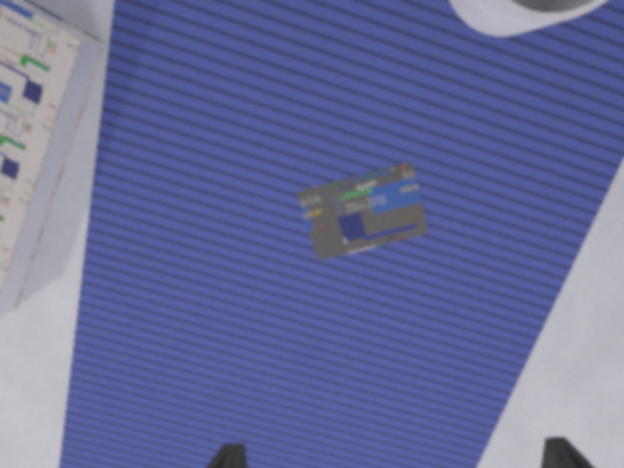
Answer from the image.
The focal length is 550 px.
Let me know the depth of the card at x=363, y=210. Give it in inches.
Somewhere near 15.8 in.
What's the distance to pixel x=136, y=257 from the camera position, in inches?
Depth: 17.1 in.
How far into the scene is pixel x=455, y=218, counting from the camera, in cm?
It's roughly 39.4 cm from the lens.
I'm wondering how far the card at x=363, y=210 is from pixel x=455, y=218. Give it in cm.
My estimate is 6.8 cm.
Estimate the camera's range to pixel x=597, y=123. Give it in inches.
The camera is 14.3 in from pixel x=597, y=123.
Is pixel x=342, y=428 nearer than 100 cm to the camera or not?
Yes
